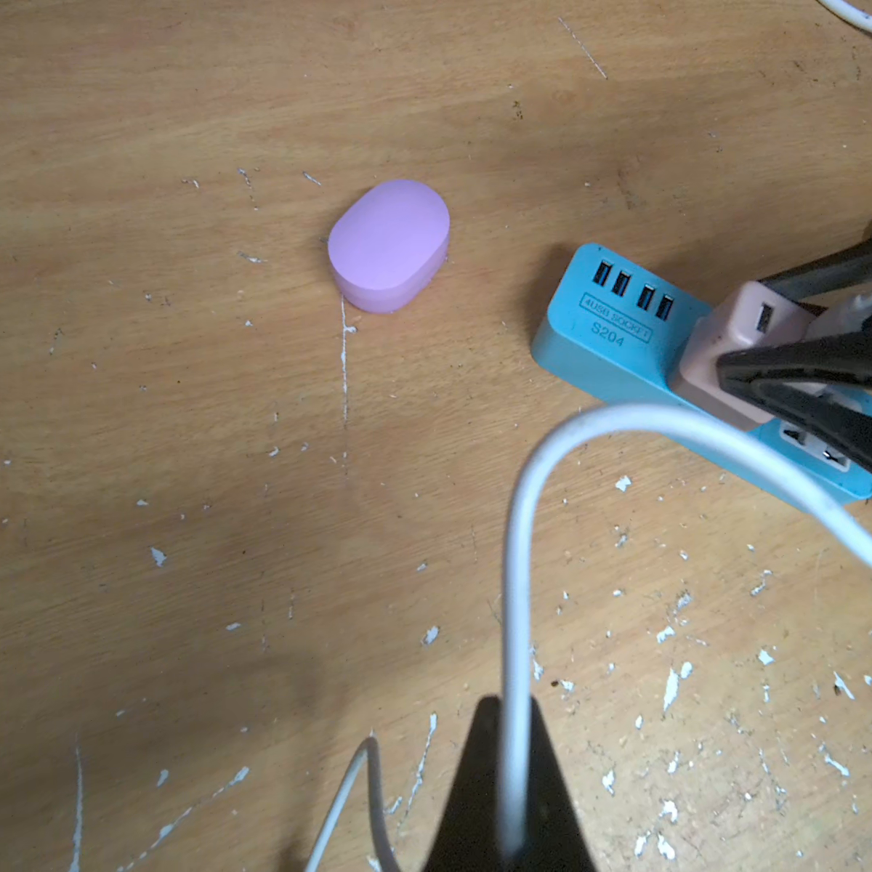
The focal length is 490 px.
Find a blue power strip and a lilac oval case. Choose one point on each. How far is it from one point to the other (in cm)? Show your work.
Blue power strip: pixel (618, 322), depth ≈ 20.6 cm
Lilac oval case: pixel (390, 237), depth ≈ 21.0 cm
Offset in the image plane ≈ 10.3 cm
Depth offset = 21.0 − 20.6 = 0.4 cm
Distance = √(offset in the image plane² + depth offset²) = √(10.3² + 0.4²) = 10.3 cm
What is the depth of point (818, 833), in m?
0.20
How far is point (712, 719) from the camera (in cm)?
20.0
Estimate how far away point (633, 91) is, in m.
0.29
